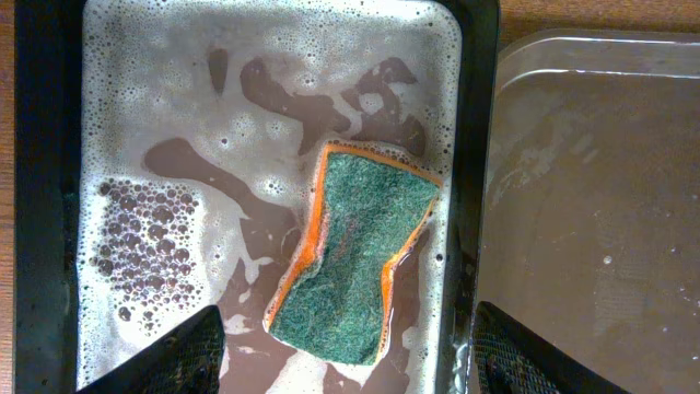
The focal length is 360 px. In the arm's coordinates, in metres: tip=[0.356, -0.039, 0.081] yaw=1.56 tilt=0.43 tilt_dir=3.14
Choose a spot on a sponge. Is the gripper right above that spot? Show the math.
Sponge: pixel (350, 257)
Spot straight below the gripper: (349, 271)
Offset right in the picture ≈ 0.000 m
Offset up in the picture ≈ 0.006 m
Picture right, in the arm's axes = (cos(yaw), sin(yaw)) = (cos(1.56), sin(1.56)) = (0.011, 1.000)
Picture up, in the arm's axes = (-sin(yaw), cos(yaw)) = (-1.000, 0.011)
Move = offset right × picture right + offset up × picture up = 0.000 × (0.011, 1.000) + 0.006 × (-1.000, 0.011) = (-0.006, 0.000) m
Goal = tip + move = (0.356, -0.039) + (-0.006, 0.000) = (0.350, -0.039) m
Distance to move = √((-0.006)² + 0.000²) = 0.006 m
Lined up (within 0.02 m)? 0.006 < 0.02, so yes
